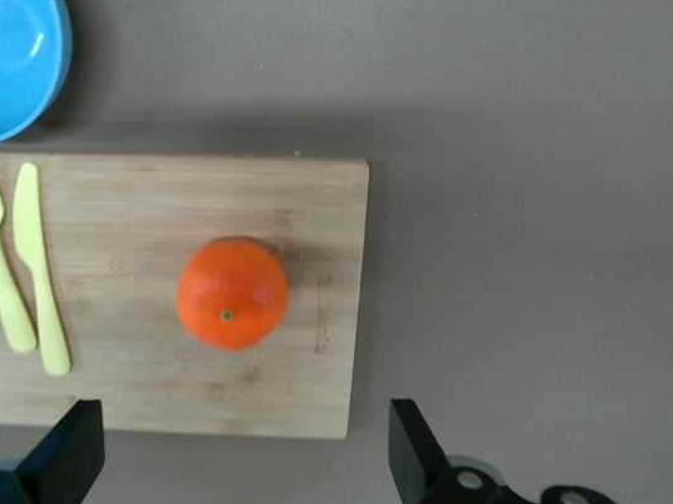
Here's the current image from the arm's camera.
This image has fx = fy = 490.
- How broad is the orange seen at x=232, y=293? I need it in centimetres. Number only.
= 7.5
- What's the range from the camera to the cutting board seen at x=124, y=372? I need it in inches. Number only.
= 15.5
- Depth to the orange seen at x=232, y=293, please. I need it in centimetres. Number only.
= 30.3
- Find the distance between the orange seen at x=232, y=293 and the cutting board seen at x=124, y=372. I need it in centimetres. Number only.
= 15.2
